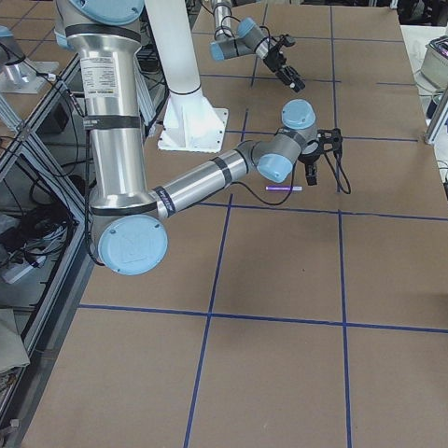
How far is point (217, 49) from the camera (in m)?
1.382
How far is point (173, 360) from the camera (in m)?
0.951
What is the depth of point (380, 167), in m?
1.362
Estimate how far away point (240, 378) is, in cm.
92.5
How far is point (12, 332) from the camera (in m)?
1.671
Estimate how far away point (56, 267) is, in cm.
190.6
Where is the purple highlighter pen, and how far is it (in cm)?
(277, 189), 129.2 cm
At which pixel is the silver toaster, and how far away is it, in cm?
(442, 54), 175.9 cm
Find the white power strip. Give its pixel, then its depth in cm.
(9, 275), 186.8 cm
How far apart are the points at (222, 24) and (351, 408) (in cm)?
143.0
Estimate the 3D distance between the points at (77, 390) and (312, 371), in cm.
62.5
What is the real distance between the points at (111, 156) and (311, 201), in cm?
79.0
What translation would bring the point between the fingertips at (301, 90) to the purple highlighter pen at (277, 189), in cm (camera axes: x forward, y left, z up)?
-5.4, 9.5, -39.1
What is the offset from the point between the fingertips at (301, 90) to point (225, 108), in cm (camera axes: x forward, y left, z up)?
21.0, 32.9, -0.6
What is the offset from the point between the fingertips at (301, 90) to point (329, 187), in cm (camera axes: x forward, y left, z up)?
-3.7, -10.0, -38.2
